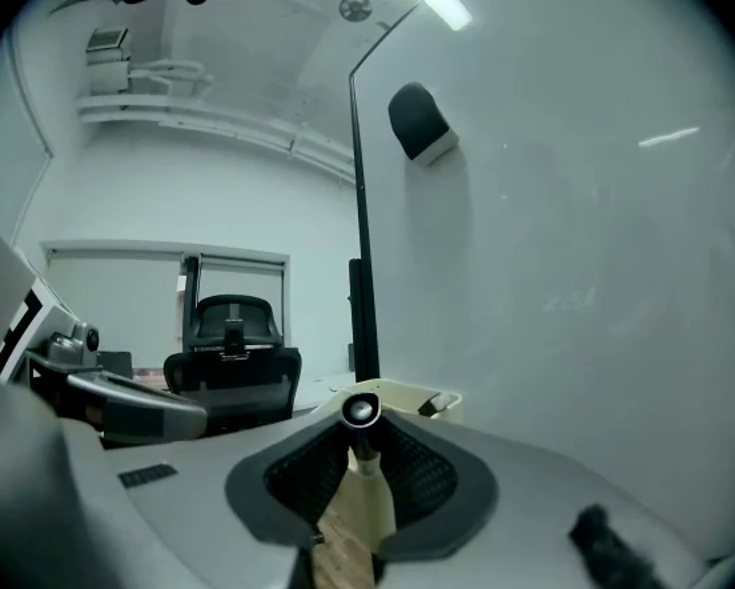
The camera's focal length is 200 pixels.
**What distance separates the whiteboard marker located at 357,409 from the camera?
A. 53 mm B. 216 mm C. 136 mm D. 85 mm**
D

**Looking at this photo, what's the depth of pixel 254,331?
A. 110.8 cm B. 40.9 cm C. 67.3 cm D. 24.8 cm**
C

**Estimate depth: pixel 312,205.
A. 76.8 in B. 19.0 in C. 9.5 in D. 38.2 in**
A

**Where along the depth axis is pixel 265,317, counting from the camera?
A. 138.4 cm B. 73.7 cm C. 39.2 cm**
B

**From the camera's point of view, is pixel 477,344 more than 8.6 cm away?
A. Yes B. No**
A

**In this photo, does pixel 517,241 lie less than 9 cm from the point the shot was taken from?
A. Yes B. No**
B

